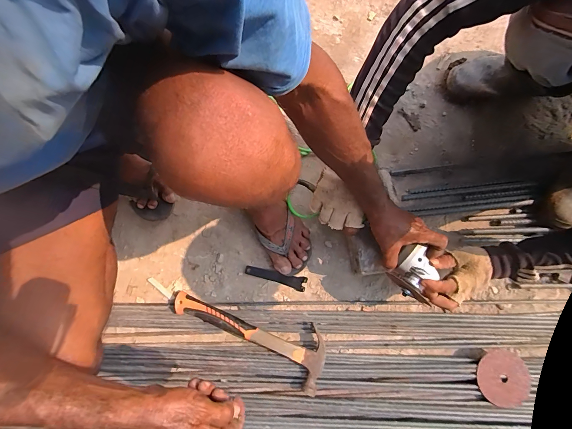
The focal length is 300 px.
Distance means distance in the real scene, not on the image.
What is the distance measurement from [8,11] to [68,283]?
0.360m

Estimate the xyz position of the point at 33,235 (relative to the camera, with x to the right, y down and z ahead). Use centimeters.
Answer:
(-32.8, 2.7, 38.6)

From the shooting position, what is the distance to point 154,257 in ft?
2.255

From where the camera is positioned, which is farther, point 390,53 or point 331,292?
point 331,292

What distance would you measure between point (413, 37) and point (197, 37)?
311 millimetres

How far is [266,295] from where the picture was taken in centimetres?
65.7

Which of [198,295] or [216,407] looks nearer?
[216,407]

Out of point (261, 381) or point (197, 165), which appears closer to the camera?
point (197, 165)

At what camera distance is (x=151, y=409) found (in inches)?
12.61

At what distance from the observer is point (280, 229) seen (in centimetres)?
63.0

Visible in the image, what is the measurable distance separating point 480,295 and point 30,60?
802 millimetres

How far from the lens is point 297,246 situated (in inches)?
25.20

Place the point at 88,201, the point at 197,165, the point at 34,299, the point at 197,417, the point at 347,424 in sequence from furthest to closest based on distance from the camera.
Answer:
the point at 347,424
the point at 88,201
the point at 34,299
the point at 197,417
the point at 197,165

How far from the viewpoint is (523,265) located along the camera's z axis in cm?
51.2

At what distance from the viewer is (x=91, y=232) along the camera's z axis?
0.427 m

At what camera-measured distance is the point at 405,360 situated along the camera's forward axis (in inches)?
24.69

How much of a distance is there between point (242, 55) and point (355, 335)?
1.943ft

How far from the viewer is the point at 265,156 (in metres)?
0.221

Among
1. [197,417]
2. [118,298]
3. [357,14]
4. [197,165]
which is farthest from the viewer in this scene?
[357,14]

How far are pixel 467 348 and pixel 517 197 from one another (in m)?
0.366

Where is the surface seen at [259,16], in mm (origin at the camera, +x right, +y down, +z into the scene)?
(-17, -130, 194)

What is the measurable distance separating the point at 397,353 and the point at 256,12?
663 millimetres

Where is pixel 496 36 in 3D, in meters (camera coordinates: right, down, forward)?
(0.564, -0.479, 0.798)
